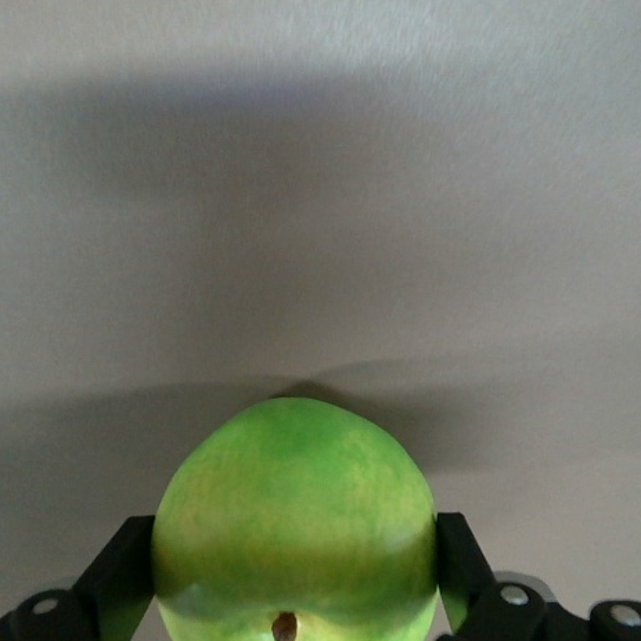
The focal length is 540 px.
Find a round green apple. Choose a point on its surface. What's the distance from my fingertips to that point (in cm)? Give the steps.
Where the fingertips would meet: pixel (296, 529), depth ~ 16.4 cm
Round green apple: pixel (295, 526), depth ~ 12.7 cm
Forward = object depth - fingertip depth = 12.7 - 16.4 = -3.7 cm
Right of the fingertips ~ 0.2 cm
Down from the fingertips ~ -1.4 cm
Distance = sqrt(forward**2 + right**2 + down**2) = sqrt((-3.7)**2 + 0.2**2 + (-1.4)**2) = 4.0 cm
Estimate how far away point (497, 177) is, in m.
0.147
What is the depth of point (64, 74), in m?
0.134
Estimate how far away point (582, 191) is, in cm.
14.9
